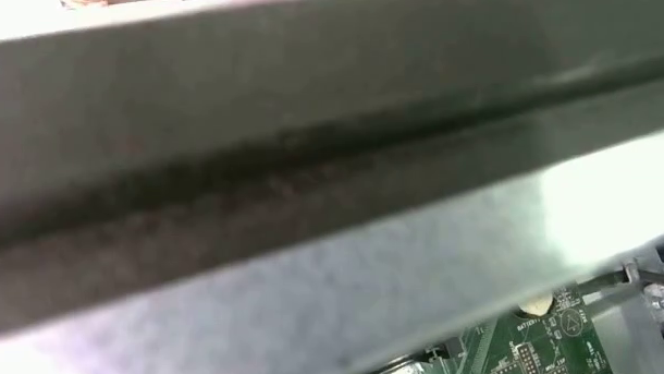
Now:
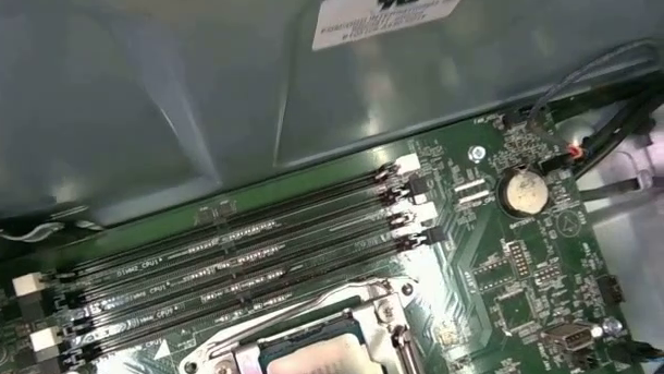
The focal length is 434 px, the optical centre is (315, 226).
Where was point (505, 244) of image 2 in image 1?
[514, 347]
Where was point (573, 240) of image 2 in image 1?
[577, 339]
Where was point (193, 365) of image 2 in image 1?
out of view
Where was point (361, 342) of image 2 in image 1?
out of view
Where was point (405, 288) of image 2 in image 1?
out of view
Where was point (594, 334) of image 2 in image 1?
out of view
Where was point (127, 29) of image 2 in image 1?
moved
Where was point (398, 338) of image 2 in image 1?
out of view
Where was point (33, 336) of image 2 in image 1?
out of view
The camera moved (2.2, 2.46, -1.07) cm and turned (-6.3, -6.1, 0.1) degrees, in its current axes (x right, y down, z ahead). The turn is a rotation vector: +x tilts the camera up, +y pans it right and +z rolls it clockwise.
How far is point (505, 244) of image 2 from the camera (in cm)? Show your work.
In image 1: (514, 347)
Lens distortion: small
Without the rotation = (514, 347) rotated by (6.3, 6.1, -0.1) degrees = (567, 302)
Parallax in x = 567 - 505 = 62 px
Pixels from centre = 567 - 315 = 252 px
Depth = (focal length · move right - pixels from centre · move ahead) / parallax = (434 · 2.2 - 252 · (-1.07)) / 62 = (954.8 - (-269.64)) / 62 = 1224.44 / 62 = 19.7 cm
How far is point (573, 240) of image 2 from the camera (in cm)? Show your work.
In image 1: (577, 339)
Lens distortion: small
Without the rotation = (577, 339) rotated by (6.3, 6.1, -0.1) degrees = (638, 295)
Parallax in x = 638 - 573 = 65 px
Pixels from centre = 638 - 315 = 323 px
Depth = (focal length · move right - pixels from centre · move ahead) / parallax = (434 · 2.2 - 323 · (-1.07)) / 65 = (954.8 - (-345.61)) / 65 = 1300.41 / 65 = 20.0 cm
